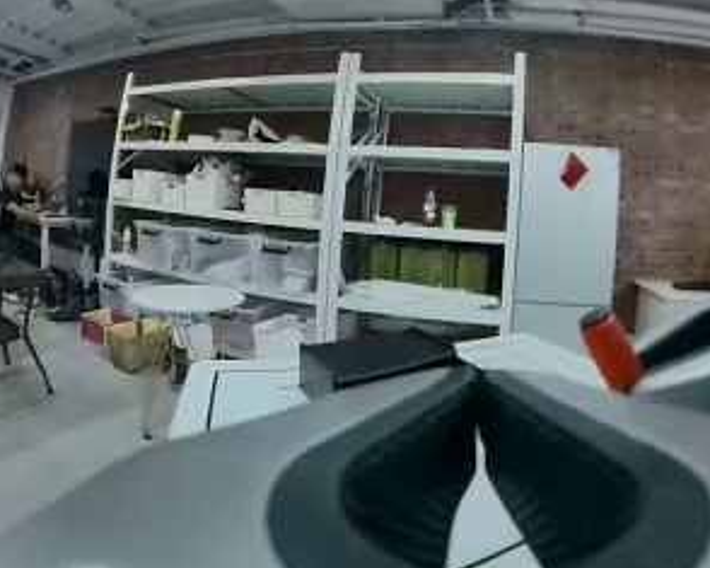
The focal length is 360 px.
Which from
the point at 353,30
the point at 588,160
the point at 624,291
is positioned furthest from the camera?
the point at 353,30

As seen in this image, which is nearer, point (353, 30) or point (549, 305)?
point (549, 305)

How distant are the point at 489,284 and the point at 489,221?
47.0 centimetres

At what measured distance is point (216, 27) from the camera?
2859 millimetres

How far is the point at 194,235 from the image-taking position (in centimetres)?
235.3

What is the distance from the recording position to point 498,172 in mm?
2177

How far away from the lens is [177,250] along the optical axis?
2.468 metres

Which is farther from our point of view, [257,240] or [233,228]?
[233,228]

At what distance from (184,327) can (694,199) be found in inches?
136.36

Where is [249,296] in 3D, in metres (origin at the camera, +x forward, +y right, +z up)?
(2.529, -0.692, -0.089)

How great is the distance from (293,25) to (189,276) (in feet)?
6.734

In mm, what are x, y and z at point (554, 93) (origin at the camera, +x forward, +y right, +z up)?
(2019, 1346, 1311)

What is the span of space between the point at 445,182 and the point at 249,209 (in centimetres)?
129.5

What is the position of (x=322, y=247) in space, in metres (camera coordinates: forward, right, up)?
(2.101, -0.185, 0.198)

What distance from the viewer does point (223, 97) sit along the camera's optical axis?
8.487ft

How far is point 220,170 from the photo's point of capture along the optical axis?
245.5 centimetres

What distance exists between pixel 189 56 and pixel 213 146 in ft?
5.411

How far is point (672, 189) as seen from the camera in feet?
6.022

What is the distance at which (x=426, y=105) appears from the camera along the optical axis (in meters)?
2.289

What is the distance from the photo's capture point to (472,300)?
1.964 metres

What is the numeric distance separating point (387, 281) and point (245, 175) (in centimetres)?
129.1

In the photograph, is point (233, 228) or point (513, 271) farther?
point (233, 228)

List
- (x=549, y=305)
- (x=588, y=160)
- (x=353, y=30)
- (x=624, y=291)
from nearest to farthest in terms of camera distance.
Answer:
(x=588, y=160) → (x=549, y=305) → (x=624, y=291) → (x=353, y=30)
